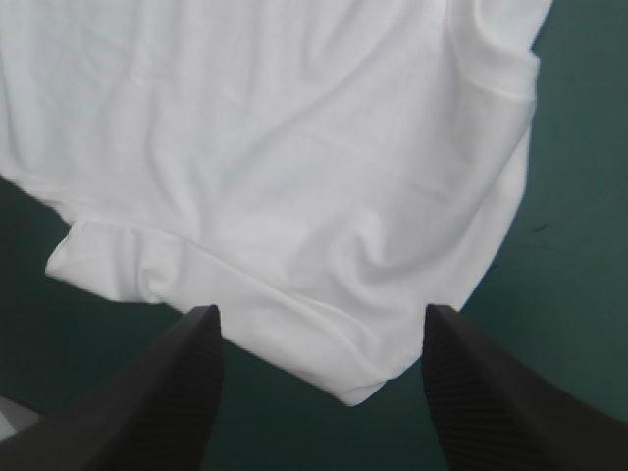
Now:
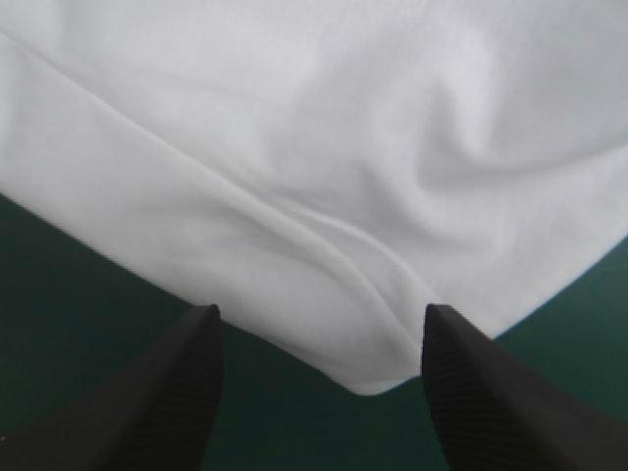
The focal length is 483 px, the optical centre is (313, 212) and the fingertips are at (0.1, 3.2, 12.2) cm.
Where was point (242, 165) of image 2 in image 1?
[277, 279]
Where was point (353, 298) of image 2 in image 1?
[339, 345]
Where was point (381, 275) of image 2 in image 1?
[352, 332]
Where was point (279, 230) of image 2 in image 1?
[296, 310]
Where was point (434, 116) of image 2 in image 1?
[359, 249]
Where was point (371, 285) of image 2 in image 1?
[347, 338]
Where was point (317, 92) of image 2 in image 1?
[306, 242]
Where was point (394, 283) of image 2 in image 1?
[359, 336]
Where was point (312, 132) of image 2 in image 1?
[305, 260]
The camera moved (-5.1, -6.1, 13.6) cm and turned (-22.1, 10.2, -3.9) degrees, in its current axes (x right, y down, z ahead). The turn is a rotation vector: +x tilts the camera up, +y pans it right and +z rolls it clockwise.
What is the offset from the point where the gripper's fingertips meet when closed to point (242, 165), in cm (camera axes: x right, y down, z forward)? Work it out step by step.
In image 1: (277, 279)
Lens distortion: small
Corrected for the turn = (277, 279) rotated by (22.1, -10.2, 3.9) degrees = (187, 83)
Parallax in y = 83 - 165 = -82 px
Pixels from centre = 83 - 212 = -129 px
Depth = (focal length * move down - pixels from centre * move ahead) / parallax = (483 * (-6.1) - (-129) * 13.6) / (-82) = (-2946.3 - (-1754.4)) / (-82) = -1191.9 / (-82) = 14.5 cm
Right of the camera = (x - centre x) * depth / focal length = (242 - 313) * 14.5 / 483 = -2.1 cm
Down from the camera = (y - centre y) * depth / focal length = (165 - 212) * 14.5 / 483 = -1.4 cm
Offset = (right, down, depth) - fingertips = (-2.1, -1.4, 14.5) - (0.1, 3.2, 12.2) = (-2.2, -4.6, 2.3) cm
Is that point where the fingertips would close? no
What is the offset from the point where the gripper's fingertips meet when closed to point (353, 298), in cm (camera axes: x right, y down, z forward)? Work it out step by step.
In image 1: (339, 345)
Lens distortion: small
Corrected for the turn = (339, 345) rotated by (22.1, -10.2, 3.9) degrees = (250, 154)
Parallax in y = 154 - 298 = -144 px
Pixels from centre = 154 - 212 = -58 px
Depth = (focal length * move down - pixels from centre * move ahead) / parallax = (483 * (-6.1) - (-58) * 13.6) / (-144) = (-2946.3 - (-788.8)) / (-144) = -2157.5 / (-144) = 15.0 cm
Right of the camera = (x - centre x) * depth / focal length = (353 - 313) * 15.0 / 483 = 1.2 cm
Down from the camera = (y - centre y) * depth / focal length = (298 - 212) * 15.0 / 483 = 2.7 cm
Offset = (right, down, depth) - fingertips = (1.2, 2.7, 15.0) - (0.1, 3.2, 12.2) = (1.1, -0.5, 2.8) cm
Is that point where the fingertips would close? no
